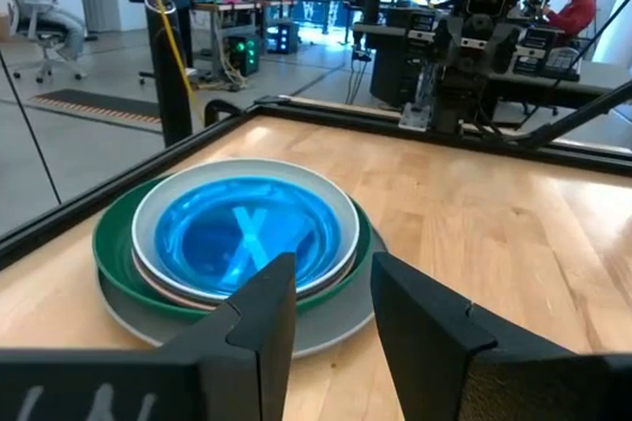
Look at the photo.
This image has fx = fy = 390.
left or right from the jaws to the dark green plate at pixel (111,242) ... left
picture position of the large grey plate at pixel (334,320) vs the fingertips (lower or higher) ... lower
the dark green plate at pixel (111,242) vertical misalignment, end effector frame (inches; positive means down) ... 3.5
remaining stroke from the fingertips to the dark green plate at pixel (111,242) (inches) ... 8.4
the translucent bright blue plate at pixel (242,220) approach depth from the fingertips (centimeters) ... 24.2
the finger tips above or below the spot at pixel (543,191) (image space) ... below
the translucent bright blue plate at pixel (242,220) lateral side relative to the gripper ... left
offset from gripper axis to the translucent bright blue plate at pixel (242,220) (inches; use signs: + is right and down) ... (-2.5, 3.1)
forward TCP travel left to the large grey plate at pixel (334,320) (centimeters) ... 15.0
